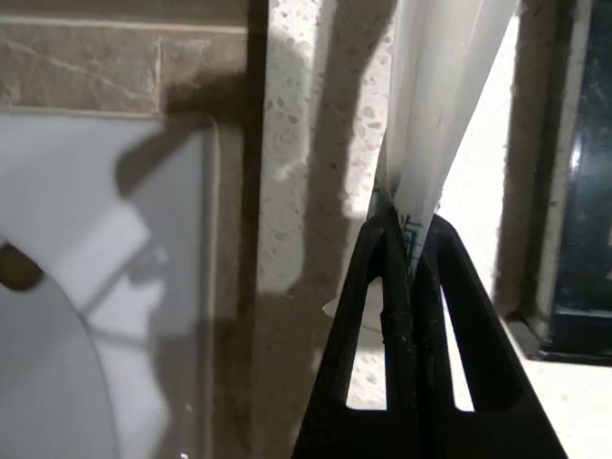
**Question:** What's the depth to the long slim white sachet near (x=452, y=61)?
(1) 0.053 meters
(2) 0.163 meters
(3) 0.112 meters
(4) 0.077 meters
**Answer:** (3)

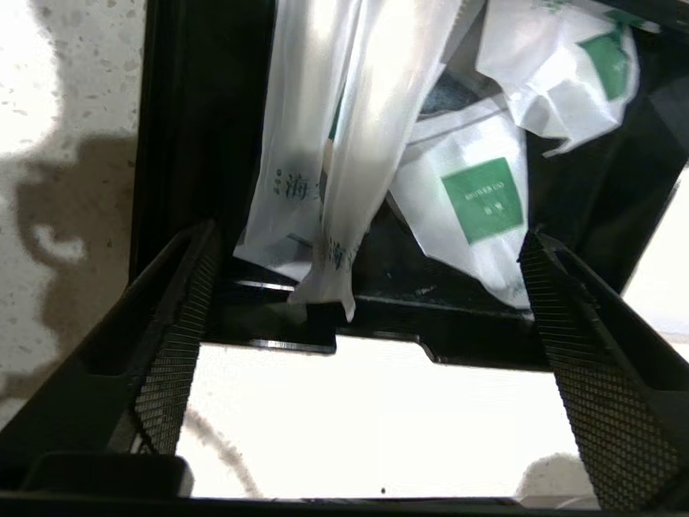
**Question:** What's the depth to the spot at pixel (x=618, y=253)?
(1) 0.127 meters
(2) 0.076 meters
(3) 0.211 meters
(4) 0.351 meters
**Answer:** (3)

